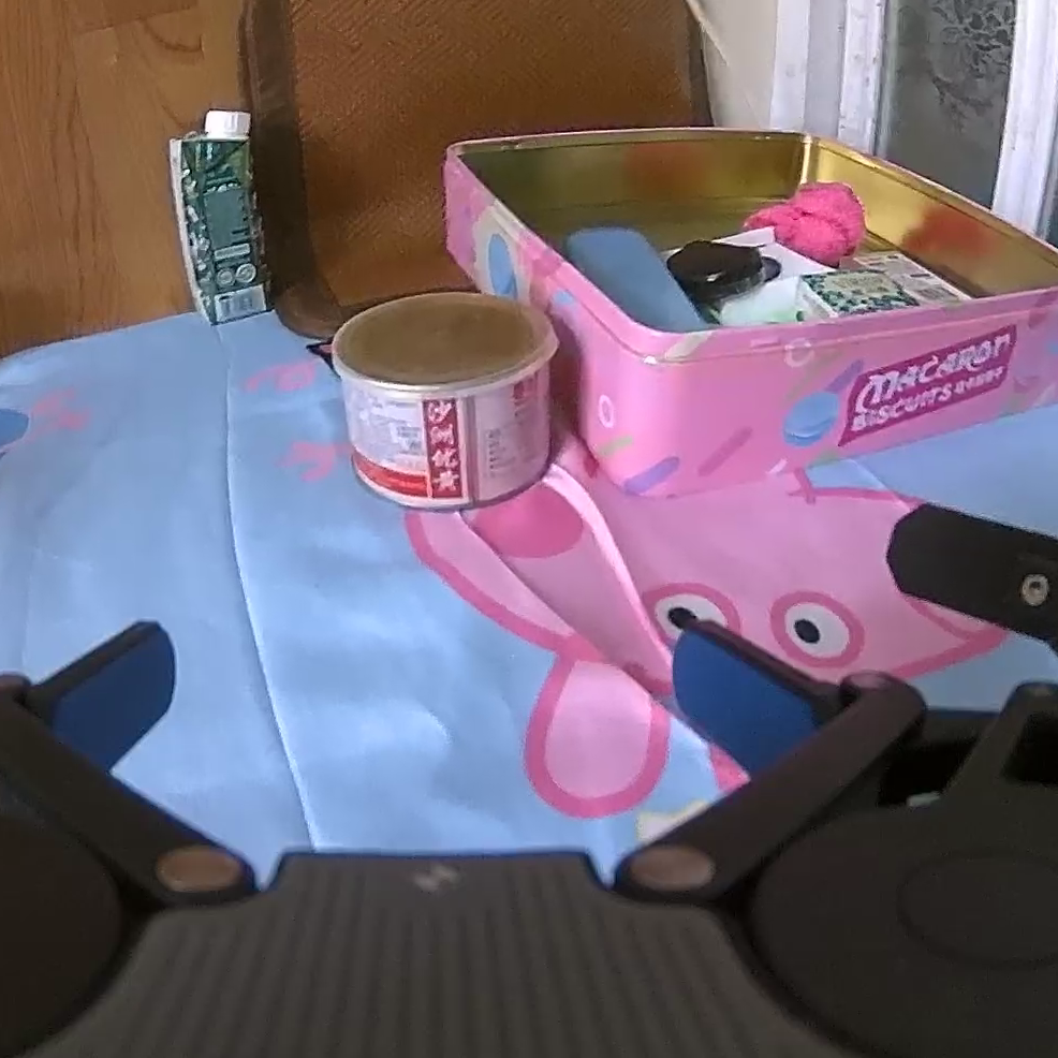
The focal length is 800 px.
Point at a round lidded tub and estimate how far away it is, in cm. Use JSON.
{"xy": [449, 405], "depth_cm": 27.7}
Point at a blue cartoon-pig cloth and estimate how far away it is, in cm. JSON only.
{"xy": [255, 566], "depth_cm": 27.9}
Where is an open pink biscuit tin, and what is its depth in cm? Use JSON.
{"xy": [835, 394], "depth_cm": 28.9}
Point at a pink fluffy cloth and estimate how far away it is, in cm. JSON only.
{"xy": [813, 217], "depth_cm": 44.9}
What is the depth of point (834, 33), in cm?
57.4
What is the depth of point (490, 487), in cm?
29.8
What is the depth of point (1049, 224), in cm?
43.1
